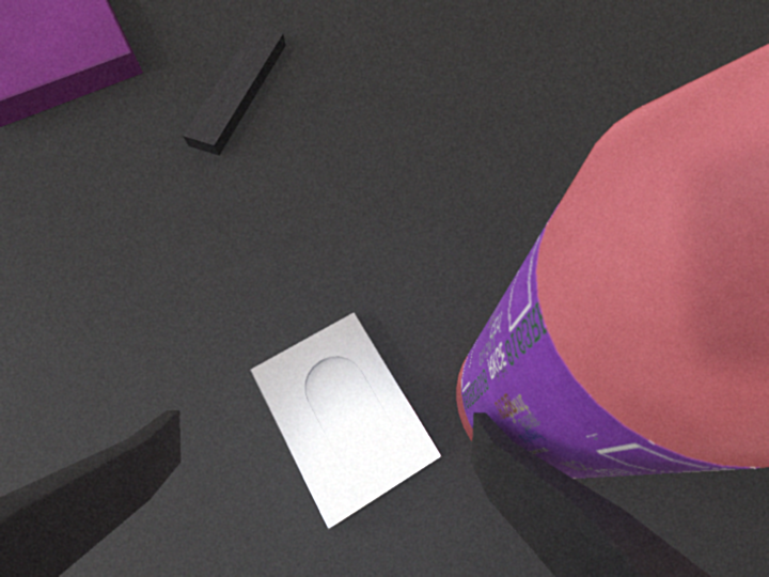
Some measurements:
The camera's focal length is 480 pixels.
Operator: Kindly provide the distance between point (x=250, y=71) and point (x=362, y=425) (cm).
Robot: 20.2
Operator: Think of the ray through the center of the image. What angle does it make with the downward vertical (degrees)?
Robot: 23
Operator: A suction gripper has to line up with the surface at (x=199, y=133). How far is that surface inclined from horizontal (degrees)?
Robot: 0
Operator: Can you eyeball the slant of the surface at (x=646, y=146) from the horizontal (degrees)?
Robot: 64
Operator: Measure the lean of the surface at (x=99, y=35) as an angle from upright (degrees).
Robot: 90
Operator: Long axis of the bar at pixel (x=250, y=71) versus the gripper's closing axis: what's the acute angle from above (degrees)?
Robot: 70
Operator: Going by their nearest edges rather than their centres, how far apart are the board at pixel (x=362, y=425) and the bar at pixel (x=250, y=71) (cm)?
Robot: 11.7
